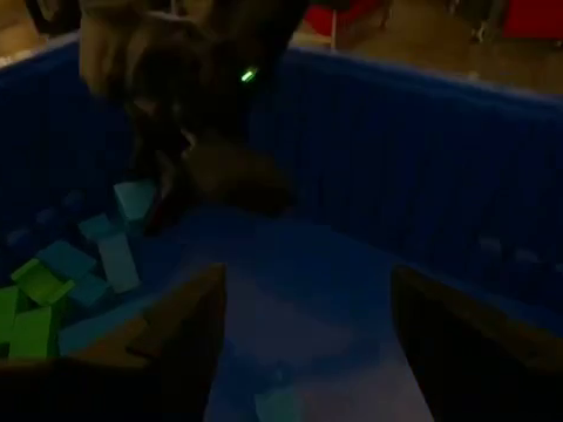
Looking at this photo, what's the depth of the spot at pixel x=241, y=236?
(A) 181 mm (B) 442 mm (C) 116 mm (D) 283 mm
B
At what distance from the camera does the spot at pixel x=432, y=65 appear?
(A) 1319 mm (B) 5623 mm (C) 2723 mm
C
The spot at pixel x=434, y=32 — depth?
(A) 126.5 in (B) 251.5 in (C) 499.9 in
A
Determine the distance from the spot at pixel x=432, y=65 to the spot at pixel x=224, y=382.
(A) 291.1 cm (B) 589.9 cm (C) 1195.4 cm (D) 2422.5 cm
A
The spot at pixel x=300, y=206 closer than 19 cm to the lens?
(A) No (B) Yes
A
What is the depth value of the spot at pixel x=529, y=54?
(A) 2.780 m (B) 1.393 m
A
